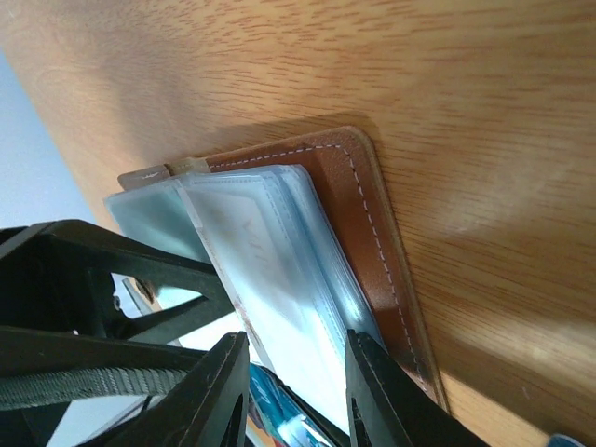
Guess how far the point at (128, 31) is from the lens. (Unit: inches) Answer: Estimated at 4.9 inches.
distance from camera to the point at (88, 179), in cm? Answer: It's roughly 38.9 centimeters from the lens.
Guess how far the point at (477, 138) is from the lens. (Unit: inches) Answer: It's 2.0 inches away.
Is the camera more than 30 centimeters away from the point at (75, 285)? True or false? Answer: False
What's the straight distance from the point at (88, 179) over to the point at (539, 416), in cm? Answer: They're about 42.6 centimeters apart.
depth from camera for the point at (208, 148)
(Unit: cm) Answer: I'd estimate 12.2 centimeters.
